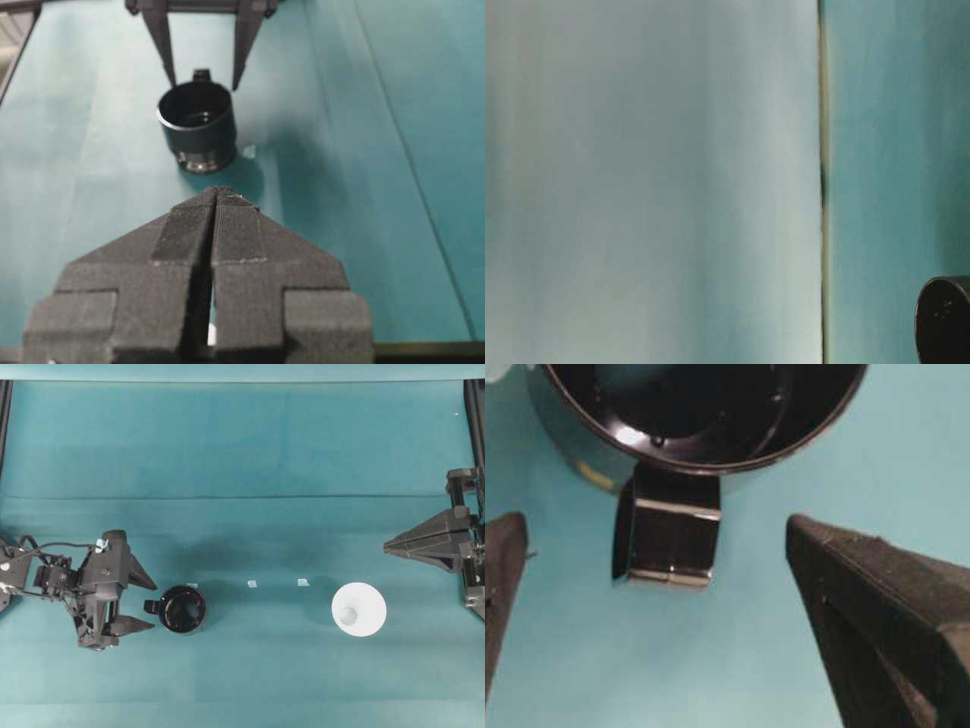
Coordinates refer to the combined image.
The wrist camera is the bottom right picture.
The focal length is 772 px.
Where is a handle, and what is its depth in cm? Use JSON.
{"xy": [667, 535], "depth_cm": 15.0}
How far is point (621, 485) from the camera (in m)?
0.187
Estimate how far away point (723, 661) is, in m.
0.203
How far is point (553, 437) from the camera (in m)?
0.196
